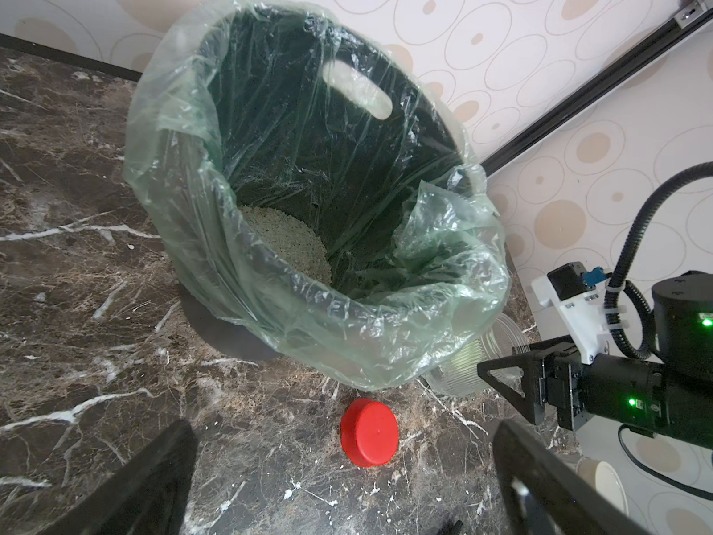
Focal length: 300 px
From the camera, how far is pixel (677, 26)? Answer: 54.5 cm
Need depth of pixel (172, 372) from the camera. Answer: 29.5 cm
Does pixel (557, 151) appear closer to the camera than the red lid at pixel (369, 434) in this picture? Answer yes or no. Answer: No
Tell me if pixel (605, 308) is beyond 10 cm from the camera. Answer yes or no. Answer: Yes
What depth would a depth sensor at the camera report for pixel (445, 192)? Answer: 20.2 cm
